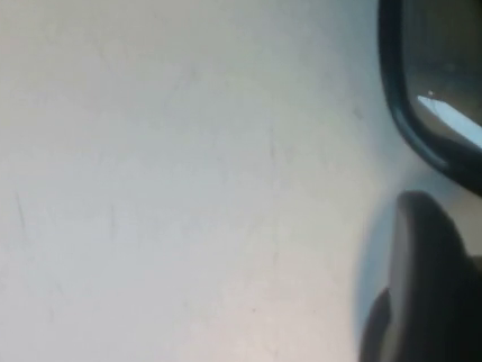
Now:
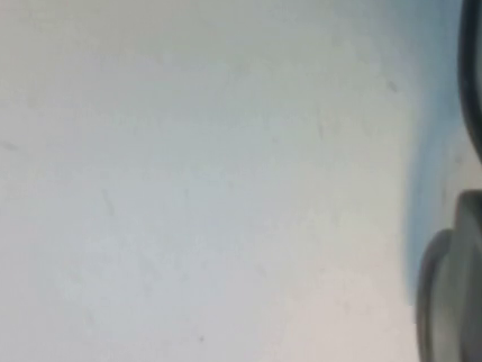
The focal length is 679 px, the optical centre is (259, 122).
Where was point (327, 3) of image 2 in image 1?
[296, 17]
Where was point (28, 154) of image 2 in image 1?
out of view
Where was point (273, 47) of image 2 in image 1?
[232, 58]
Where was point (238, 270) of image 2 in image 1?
[166, 299]
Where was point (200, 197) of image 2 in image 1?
[132, 213]
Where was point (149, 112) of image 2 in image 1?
[86, 113]
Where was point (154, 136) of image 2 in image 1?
[88, 140]
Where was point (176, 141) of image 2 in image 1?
[113, 148]
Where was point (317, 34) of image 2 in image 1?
[282, 49]
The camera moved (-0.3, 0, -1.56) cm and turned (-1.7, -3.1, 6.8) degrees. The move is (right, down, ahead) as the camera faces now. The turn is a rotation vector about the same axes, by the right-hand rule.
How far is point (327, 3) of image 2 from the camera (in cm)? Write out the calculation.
Match in image 1: (296, 17)
Lens distortion: small
Without the rotation = (296, 17) rotated by (1.7, 3.1, -6.8) degrees = (319, -10)
Disparity in y = -10 − 3 = -13 px
Pixels from centre = -10 − 122 = -132 px
Depth = (focal length × move down − pixels from centre × move ahead) ÷ disparity = (679 × 0 − (-132) × (-1.56)) ÷ (-13) = (0 − 205.92) ÷ (-13) = -205.92 ÷ (-13) = 15.8 cm
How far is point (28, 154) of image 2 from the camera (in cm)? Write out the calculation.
Match in image 1: out of view, so can't triangulate
Estimated depth ≈ 17.0 cm
